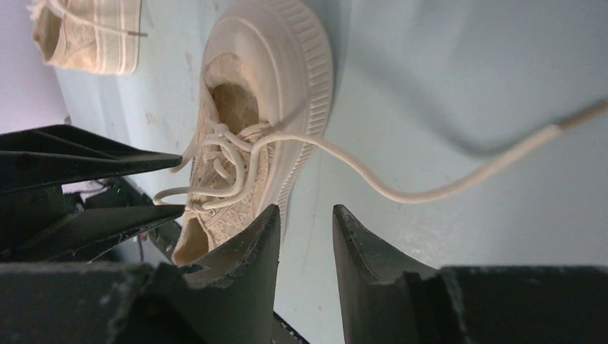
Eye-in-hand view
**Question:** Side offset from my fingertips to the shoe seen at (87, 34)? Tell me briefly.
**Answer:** About 22.4 cm left, I think.

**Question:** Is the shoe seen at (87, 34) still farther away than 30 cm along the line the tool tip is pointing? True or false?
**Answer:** false

